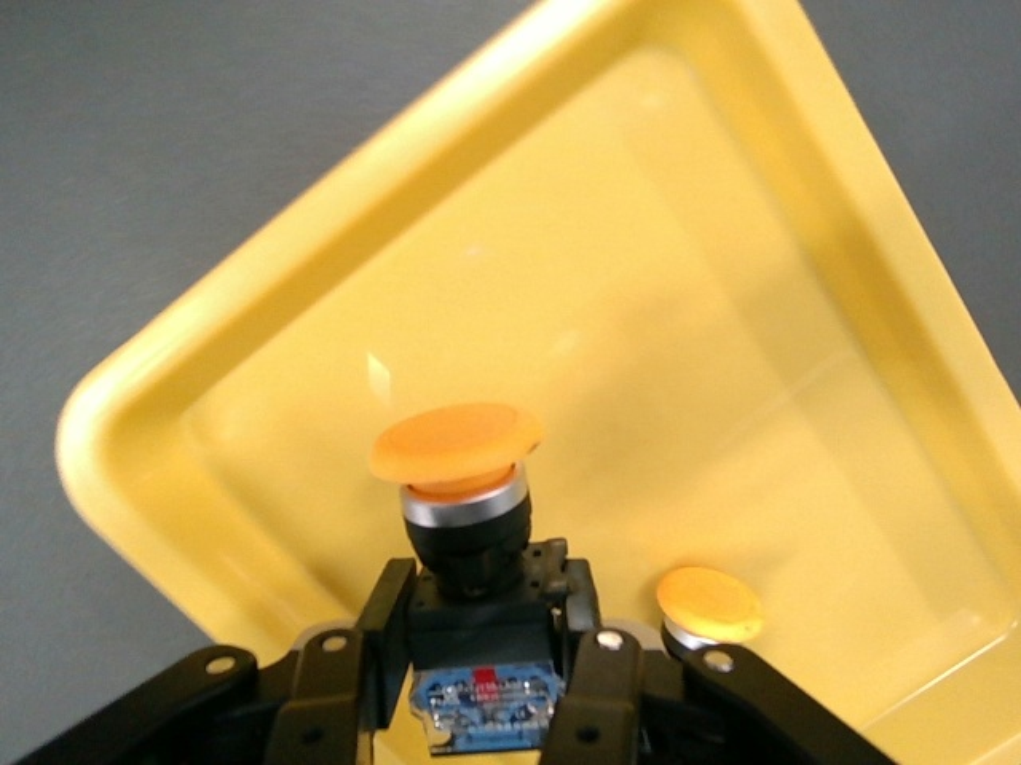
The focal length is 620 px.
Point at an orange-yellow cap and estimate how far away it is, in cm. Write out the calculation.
Pixel: (710, 604)
Edge pixels: (659, 604), (760, 604)
Apparent size = 760 - 659 = 101 px
True size ≈ 3.6 cm
Depth = focal length × true size / apparent size = 620 × 3.6 / 101 = 22.1 cm
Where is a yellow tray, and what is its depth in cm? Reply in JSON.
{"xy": [640, 231], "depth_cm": 21.0}
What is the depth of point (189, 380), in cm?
20.0
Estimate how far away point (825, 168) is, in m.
0.187
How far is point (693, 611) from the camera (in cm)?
22.2
